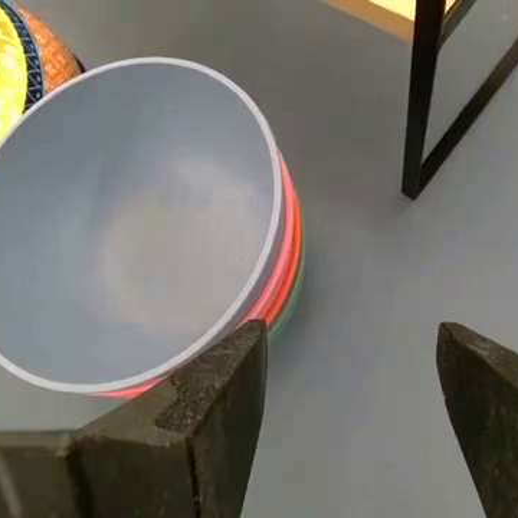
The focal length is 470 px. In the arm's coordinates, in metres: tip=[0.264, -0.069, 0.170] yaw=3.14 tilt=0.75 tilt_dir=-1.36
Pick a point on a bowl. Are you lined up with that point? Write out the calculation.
Bowl: pixel (121, 236)
Going straight down, the gripper lands at: (388, 405)
Offset right in the picture ≈ -0.139 m
Offset up in the picture ≈ 0.087 m
Picture right, in the arm's axes = (cos(yaw), sin(yaw)) = (cos(3.14), sin(3.14)) = (-1.000, 0.002)
Picture up, in the arm's axes = (-sin(yaw), cos(yaw)) = (-0.002, -1.000)
Move = offset right × picture right + offset up × picture up = -0.139 × (-1.000, 0.002) + 0.087 × (-0.002, -1.000) = (0.139, -0.087) m
Target = tip + move = (0.264, -0.069) + (0.139, -0.087) = (0.403, -0.156) m
Length of the move = √(0.139² + (-0.087)²) = 0.164 m
Lined up (within 0.02 m)? 0.164 ≥ 0.02, so no
